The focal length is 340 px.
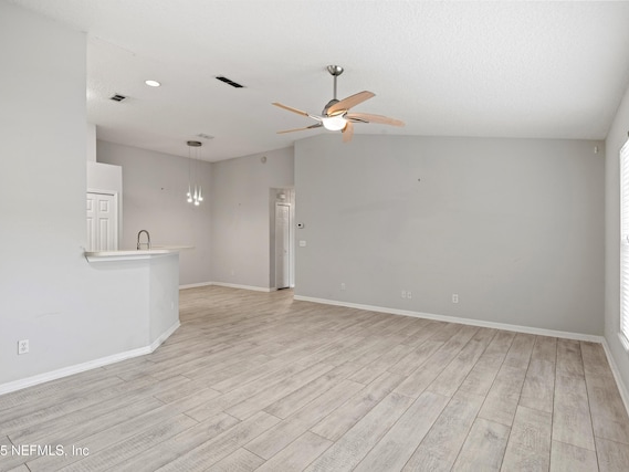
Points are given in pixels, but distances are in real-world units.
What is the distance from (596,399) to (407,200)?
11.8 feet

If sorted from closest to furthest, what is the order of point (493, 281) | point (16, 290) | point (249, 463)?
1. point (249, 463)
2. point (16, 290)
3. point (493, 281)

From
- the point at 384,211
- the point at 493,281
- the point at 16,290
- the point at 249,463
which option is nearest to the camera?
the point at 249,463

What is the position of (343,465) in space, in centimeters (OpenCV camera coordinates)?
(17, 133, 200)

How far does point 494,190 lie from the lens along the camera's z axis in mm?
5053

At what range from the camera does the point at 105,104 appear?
5053 millimetres

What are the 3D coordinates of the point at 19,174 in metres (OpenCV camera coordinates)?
(-2.52, -0.53, 2.99)

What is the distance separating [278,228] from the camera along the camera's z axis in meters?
8.37

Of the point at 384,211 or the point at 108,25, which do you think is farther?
the point at 384,211

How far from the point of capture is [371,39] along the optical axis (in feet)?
9.27

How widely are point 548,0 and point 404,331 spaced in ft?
12.9

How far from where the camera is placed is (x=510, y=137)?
494 centimetres

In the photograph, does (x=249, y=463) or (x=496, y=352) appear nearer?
(x=249, y=463)

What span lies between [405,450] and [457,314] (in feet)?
11.9

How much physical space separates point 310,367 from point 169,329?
212 cm

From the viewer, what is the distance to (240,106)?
5021mm

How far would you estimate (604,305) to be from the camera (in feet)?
14.3

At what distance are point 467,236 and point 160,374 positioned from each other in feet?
14.7

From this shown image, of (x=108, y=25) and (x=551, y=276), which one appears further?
(x=551, y=276)

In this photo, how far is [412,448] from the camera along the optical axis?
217 centimetres

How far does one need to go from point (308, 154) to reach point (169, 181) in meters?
3.60

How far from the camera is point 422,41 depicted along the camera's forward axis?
2731mm

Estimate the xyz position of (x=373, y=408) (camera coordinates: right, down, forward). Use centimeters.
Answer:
(46, 134, 267)
